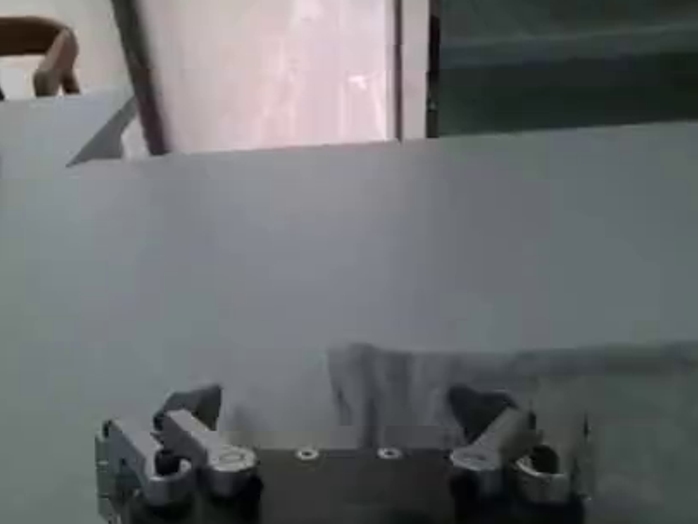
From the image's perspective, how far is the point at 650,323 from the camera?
26.2 cm

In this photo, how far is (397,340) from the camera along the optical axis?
258 mm

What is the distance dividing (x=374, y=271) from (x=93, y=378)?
0.485ft

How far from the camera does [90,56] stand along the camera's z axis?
1505 mm

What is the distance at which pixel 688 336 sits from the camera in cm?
25.4

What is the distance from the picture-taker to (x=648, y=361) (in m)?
0.242

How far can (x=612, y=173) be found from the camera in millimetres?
384

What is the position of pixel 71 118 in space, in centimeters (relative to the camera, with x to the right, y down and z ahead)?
(-28.1, -14.6, 55.2)

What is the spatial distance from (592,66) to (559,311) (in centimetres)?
118.0

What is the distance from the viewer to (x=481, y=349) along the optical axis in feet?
0.827

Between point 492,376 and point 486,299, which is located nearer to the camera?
point 492,376

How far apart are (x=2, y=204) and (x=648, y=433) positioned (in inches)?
16.58

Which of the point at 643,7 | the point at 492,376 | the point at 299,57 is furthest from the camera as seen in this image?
the point at 299,57

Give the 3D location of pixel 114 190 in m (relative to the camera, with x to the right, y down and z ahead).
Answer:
(-0.173, -0.053, 0.406)

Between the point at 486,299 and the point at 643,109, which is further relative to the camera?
the point at 643,109

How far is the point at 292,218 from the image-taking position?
0.356m

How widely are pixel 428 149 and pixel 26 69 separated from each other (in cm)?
148.2

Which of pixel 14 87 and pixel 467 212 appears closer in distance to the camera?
pixel 467 212

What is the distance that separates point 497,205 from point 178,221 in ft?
0.659

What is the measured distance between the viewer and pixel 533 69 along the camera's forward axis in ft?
4.183

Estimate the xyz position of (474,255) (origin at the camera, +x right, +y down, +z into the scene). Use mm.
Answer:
(67, -3, 312)

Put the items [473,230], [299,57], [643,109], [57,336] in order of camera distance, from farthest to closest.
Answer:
[299,57]
[643,109]
[473,230]
[57,336]

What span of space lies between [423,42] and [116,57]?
103.7cm
